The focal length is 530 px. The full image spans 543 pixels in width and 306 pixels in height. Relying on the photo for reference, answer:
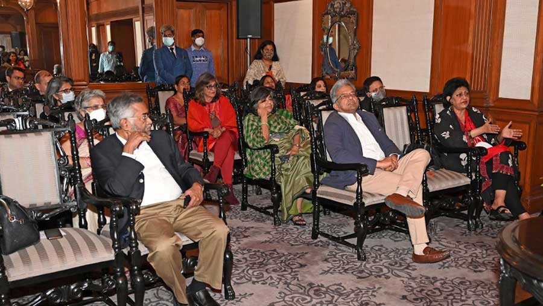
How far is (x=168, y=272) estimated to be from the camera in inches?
103

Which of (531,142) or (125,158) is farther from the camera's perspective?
(531,142)

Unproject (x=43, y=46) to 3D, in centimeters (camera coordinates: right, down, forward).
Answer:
(-378, -176, 876)

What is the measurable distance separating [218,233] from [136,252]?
1.44 ft

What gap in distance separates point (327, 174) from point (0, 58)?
7.23 meters

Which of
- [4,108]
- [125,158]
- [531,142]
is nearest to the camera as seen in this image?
[125,158]

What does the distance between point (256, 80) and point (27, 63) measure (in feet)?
15.7

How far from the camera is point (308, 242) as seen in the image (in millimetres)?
3957

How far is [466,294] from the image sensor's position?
3.09m

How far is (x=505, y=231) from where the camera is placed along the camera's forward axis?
2.11 metres

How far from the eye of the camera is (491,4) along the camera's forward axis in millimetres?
4926

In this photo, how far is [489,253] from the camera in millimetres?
3730

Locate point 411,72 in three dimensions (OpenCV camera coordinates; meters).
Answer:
(1.60, -0.92, 6.02)

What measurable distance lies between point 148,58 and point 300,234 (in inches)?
163

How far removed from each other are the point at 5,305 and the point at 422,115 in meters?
4.72

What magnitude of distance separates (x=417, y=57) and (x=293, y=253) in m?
3.19

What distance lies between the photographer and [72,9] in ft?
21.4

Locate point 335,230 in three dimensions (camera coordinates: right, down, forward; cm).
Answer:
(52, 62, 425)

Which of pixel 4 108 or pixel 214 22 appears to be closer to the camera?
pixel 4 108

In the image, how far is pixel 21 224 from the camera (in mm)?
2350

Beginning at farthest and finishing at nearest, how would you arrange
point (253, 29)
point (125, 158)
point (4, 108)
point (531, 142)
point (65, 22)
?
point (253, 29) → point (65, 22) → point (531, 142) → point (4, 108) → point (125, 158)

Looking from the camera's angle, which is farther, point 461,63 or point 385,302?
point 461,63

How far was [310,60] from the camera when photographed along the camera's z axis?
7777 millimetres
